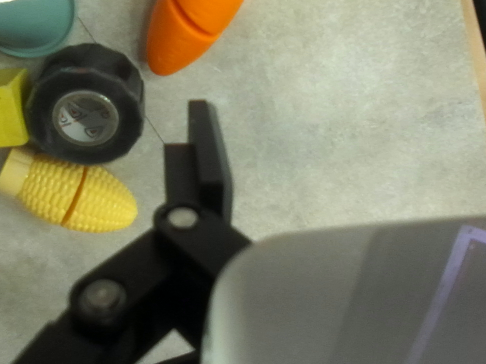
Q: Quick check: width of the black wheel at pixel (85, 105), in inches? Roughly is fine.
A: 2 inches
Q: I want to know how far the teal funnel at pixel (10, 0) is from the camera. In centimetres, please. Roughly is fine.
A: 22 centimetres
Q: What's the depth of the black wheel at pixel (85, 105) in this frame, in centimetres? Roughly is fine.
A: 24 centimetres
